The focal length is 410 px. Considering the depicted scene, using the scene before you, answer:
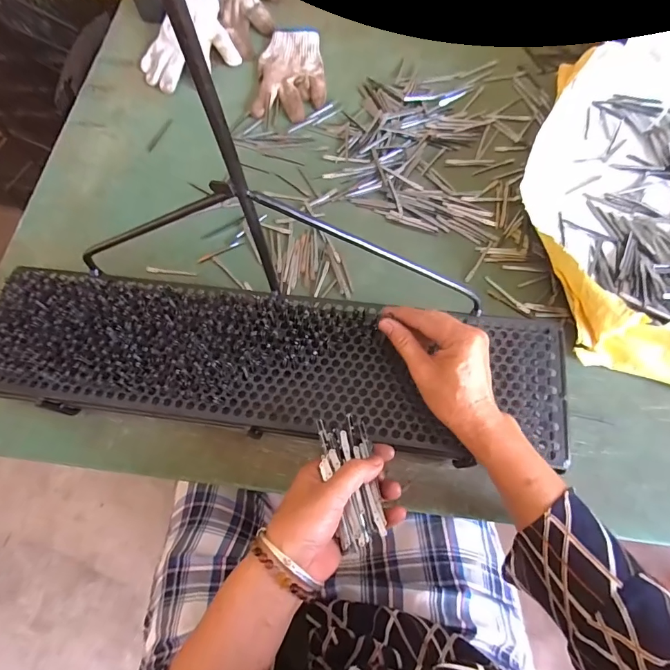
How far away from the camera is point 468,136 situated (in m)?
0.59

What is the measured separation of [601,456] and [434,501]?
187 mm

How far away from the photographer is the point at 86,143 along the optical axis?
599 mm

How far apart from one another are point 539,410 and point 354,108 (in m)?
0.51

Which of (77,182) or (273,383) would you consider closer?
(273,383)

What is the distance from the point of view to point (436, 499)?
0.43m

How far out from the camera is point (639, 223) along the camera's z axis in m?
0.53

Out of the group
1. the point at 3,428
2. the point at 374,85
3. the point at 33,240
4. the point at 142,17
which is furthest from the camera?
the point at 142,17

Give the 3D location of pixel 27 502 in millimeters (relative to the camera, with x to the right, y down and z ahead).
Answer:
(-762, 416, 1008)

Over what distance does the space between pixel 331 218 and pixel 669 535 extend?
0.52m

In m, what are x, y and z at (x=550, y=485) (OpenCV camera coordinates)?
(0.162, 0.113, 0.306)

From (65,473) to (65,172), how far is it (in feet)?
2.62

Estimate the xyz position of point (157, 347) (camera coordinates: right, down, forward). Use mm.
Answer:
(-179, 12, 409)

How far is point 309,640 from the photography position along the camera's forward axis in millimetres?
357

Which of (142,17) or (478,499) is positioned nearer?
(478,499)

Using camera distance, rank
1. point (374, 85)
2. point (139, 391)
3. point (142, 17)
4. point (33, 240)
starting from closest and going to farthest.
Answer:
point (139, 391) < point (33, 240) < point (374, 85) < point (142, 17)

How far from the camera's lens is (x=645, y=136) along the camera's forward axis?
579 millimetres

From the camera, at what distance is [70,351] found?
0.41 m

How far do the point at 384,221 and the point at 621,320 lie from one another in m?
0.30

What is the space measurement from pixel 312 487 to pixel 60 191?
1.826ft

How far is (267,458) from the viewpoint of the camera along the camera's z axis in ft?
1.46

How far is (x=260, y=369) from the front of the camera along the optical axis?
40.9cm

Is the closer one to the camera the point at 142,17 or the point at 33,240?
the point at 33,240
